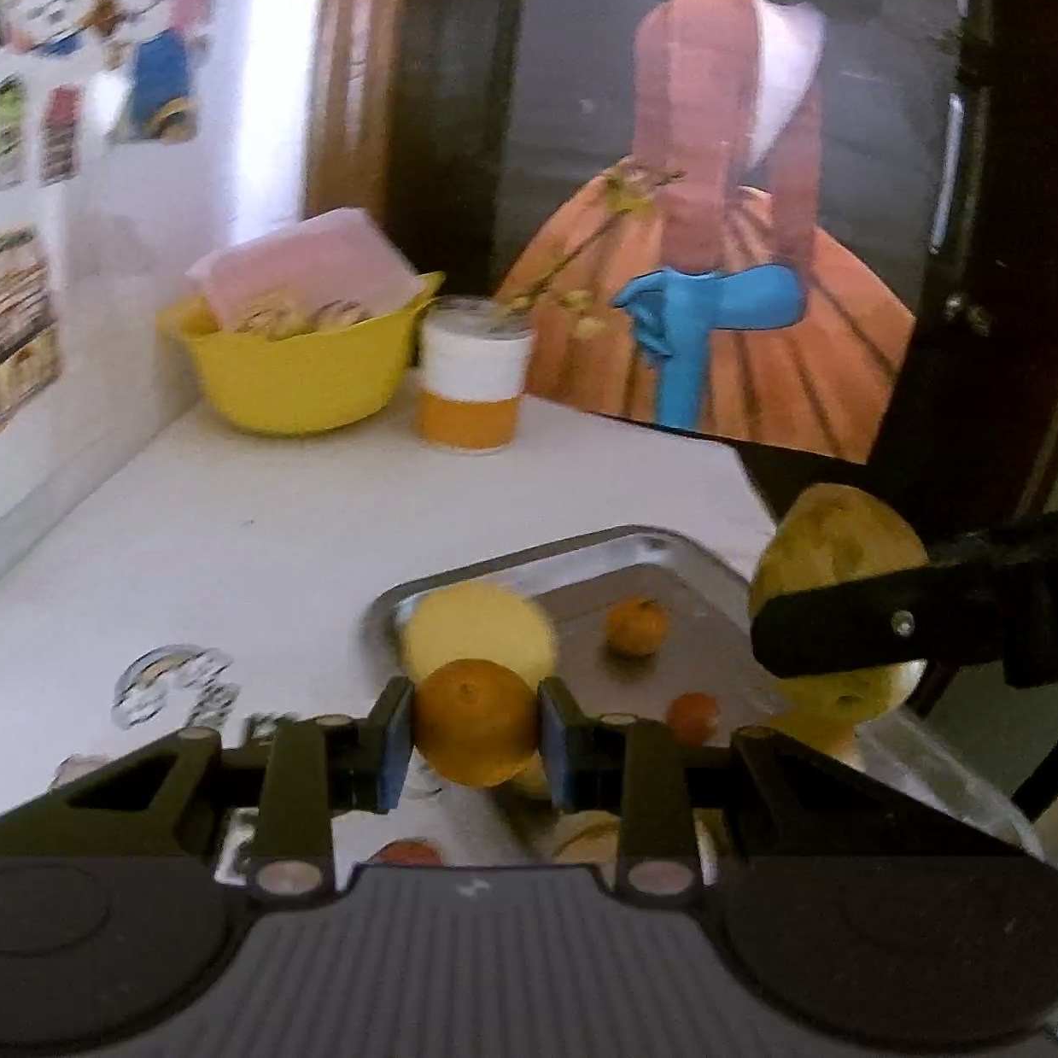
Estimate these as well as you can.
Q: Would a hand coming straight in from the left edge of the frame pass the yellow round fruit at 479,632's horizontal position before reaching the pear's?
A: Yes.
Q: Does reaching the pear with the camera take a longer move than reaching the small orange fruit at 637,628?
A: No.
